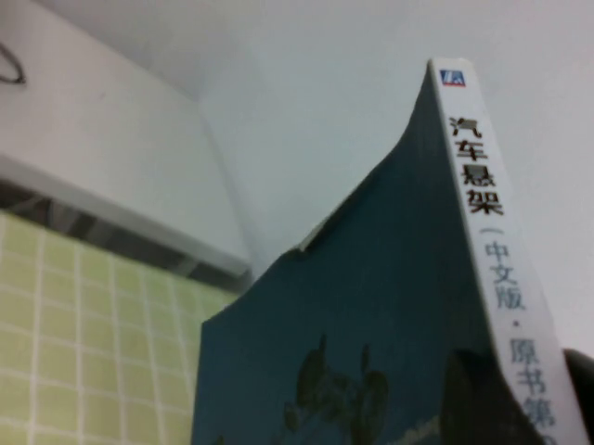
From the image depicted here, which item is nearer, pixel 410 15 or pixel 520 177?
pixel 520 177

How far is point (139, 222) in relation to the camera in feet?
2.508

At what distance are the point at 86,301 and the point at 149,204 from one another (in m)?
0.249

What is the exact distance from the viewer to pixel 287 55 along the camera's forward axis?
3.100 ft

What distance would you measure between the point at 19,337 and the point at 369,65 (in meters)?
0.566

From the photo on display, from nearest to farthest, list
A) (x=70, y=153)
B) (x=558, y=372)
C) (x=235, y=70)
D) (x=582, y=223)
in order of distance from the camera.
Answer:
(x=558, y=372) < (x=582, y=223) < (x=70, y=153) < (x=235, y=70)

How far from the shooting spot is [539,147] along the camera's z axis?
0.583 m

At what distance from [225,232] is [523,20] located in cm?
51.0

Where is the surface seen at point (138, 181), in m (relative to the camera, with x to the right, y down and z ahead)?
(-0.220, -0.071, 0.820)

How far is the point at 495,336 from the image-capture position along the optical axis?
0.335ft

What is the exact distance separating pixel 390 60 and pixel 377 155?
0.134 meters

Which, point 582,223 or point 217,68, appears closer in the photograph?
point 582,223

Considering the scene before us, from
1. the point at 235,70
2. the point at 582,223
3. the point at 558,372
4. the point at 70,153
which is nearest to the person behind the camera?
the point at 558,372

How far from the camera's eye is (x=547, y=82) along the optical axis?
59.5cm

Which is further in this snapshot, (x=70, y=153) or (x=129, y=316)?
(x=70, y=153)

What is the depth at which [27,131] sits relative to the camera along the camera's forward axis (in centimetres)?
72.1

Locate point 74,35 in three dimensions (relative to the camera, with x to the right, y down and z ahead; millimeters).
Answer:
(-403, -364, 1060)

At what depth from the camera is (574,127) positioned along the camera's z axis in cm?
56.3

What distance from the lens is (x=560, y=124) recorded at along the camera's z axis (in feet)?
1.881

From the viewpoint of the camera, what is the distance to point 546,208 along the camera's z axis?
22.18 inches

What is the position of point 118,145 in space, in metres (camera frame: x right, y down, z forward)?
(-0.260, -0.129, 0.857)

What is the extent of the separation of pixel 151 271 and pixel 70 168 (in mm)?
175

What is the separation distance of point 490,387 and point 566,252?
19.80 inches
